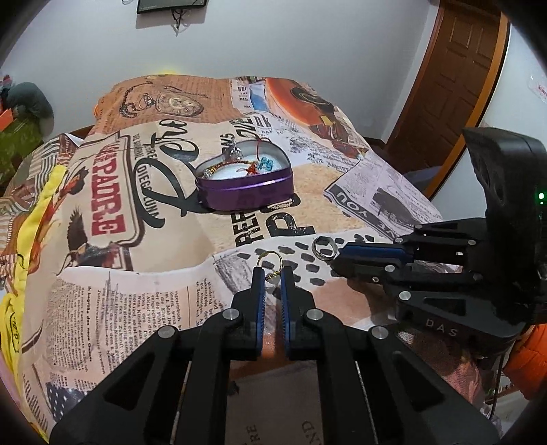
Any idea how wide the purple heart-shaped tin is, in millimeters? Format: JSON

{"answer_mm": 95}

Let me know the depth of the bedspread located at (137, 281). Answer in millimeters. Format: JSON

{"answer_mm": 141}

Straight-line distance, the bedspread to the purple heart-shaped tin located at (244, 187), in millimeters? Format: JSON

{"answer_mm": 126}

